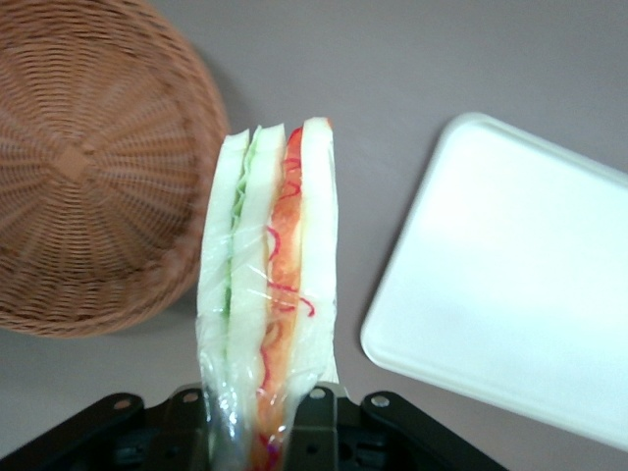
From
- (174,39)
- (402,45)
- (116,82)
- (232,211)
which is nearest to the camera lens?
(232,211)

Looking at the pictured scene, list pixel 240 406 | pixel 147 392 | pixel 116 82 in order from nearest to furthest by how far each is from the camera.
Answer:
pixel 240 406 → pixel 116 82 → pixel 147 392

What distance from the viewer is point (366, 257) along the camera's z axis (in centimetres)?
38.5

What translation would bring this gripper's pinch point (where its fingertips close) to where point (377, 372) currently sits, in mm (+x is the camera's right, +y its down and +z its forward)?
(77, 89, 244)

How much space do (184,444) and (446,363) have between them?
0.373 metres

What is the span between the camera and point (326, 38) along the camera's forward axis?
347 millimetres

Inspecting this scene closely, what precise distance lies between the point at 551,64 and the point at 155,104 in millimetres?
370

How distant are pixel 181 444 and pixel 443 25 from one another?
389 millimetres

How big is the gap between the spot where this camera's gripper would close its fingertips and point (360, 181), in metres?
0.242

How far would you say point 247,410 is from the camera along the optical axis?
0.115 m

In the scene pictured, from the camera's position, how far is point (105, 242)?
354mm

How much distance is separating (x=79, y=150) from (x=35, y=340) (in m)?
0.203

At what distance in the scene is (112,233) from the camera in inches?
13.91

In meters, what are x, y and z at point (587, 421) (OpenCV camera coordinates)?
(0.306, 0.204, 0.428)

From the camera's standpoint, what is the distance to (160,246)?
358mm

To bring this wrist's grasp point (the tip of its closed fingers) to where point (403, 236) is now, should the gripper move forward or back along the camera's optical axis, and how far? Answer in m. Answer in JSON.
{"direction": "forward", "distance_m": 0.215}

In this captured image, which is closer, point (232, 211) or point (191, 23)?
point (232, 211)

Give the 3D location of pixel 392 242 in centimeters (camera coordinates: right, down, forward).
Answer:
(7.6, 0.2, 38.3)

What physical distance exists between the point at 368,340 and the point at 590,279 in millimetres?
243

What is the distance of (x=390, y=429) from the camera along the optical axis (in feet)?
0.336

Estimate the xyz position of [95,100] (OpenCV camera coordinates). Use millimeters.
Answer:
(-192, -122, 329)

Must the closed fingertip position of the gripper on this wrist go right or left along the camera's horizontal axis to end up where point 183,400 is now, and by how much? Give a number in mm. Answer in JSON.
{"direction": "left", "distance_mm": 28}

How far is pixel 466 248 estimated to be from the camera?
0.386m

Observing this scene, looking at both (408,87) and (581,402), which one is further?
(581,402)

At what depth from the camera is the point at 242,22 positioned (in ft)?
1.118

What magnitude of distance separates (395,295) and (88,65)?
1.154 ft

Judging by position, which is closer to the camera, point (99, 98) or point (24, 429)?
point (99, 98)
